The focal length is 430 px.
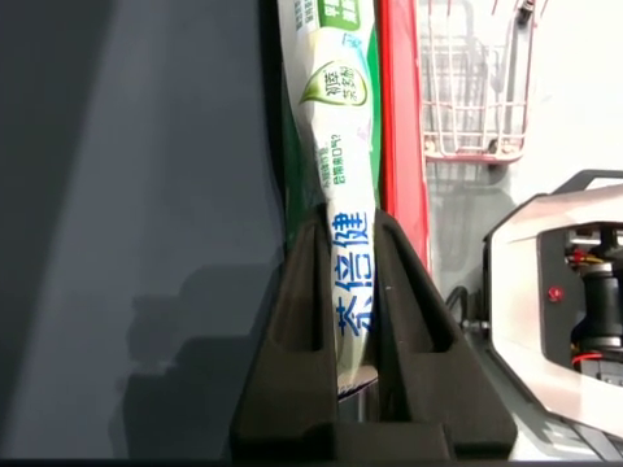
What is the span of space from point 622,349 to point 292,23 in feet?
2.918

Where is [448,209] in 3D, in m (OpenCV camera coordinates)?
(0.356, -0.060, 1.102)

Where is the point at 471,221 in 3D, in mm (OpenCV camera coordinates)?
(416, -30, 1099)

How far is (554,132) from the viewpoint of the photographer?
107.9 cm

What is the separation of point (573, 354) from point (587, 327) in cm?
6.1

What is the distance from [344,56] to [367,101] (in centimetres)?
1.7

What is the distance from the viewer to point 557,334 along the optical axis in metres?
0.781

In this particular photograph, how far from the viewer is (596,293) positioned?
80.9 cm

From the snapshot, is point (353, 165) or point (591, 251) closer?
point (353, 165)

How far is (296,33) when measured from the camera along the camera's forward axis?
14.1 centimetres

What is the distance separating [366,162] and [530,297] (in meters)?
0.821

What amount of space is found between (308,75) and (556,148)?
1150 millimetres

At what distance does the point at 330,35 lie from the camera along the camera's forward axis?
133 mm

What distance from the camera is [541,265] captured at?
81.2 centimetres

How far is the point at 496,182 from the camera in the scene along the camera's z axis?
1.113 m

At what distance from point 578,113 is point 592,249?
0.384 m

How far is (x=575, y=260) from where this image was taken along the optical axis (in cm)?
87.8

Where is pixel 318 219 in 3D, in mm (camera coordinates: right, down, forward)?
(2, -3, 114)

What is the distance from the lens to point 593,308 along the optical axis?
80.2cm
